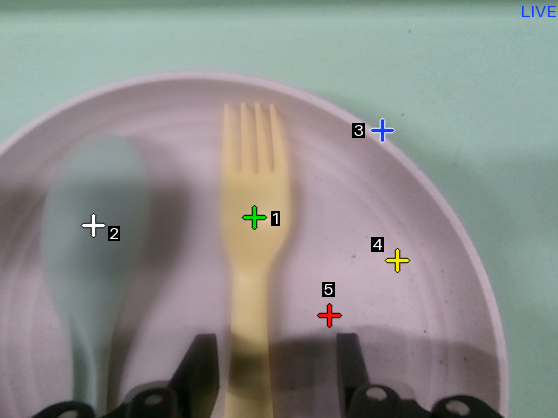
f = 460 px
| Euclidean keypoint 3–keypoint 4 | 5 centimeters |
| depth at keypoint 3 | 16 centimeters |
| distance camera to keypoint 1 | 16 centimeters |
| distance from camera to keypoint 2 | 15 centimeters |
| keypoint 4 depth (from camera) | 16 centimeters |
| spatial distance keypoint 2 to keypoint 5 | 9 centimeters |
